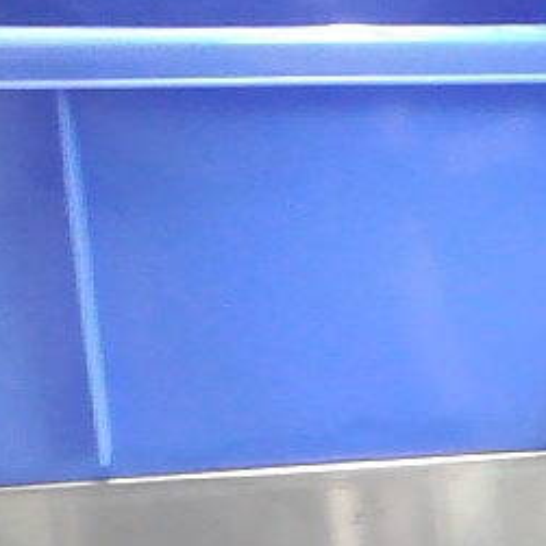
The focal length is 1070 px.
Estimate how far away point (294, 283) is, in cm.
36.7
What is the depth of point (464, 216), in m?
0.359
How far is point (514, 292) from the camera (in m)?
0.375
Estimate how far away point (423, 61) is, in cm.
31.8
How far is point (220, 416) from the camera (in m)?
0.396
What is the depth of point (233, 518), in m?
0.419
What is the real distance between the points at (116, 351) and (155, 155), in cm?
7.4
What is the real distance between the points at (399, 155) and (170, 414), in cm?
12.7
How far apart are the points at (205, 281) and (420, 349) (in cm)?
8.1
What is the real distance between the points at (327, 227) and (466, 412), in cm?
9.4
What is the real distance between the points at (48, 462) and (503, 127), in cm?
20.5
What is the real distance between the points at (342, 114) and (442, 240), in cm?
5.5
